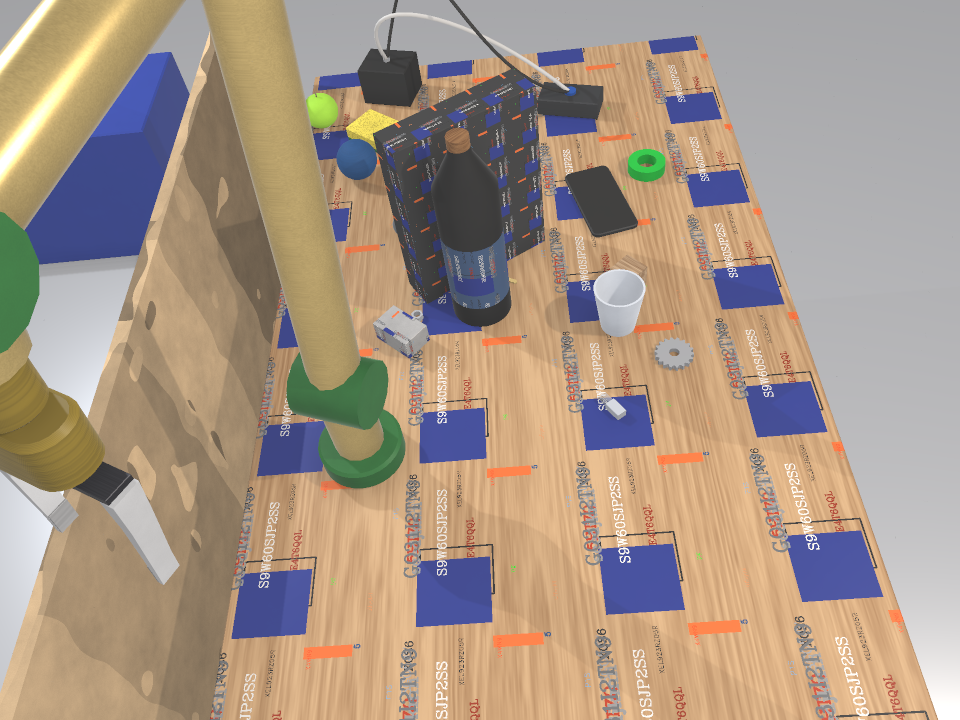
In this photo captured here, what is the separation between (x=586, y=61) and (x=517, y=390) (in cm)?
79.3

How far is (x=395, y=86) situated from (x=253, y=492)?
838 mm

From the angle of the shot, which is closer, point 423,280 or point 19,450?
point 19,450

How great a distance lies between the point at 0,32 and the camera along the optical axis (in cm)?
323.4

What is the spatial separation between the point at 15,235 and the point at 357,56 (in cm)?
260.2

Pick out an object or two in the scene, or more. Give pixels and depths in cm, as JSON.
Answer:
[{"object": "phone", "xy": [601, 201], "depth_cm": 136.7}, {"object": "box", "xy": [401, 331], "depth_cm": 120.4}]

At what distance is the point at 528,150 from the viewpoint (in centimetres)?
118.3

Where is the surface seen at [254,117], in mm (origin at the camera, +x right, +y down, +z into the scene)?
(-196, -211, 728)

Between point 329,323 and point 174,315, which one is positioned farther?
point 174,315

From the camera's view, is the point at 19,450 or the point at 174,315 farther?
the point at 174,315

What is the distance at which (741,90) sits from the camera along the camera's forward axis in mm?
2535

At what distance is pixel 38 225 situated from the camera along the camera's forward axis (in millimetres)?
2258

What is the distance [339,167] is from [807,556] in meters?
0.963

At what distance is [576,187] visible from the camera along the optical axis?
1.394 meters

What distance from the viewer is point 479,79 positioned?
1627 millimetres

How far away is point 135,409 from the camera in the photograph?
104.0 centimetres

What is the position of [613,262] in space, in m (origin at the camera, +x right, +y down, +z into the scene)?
(0.206, -0.150, 1.292)

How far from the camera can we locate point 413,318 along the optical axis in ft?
3.994
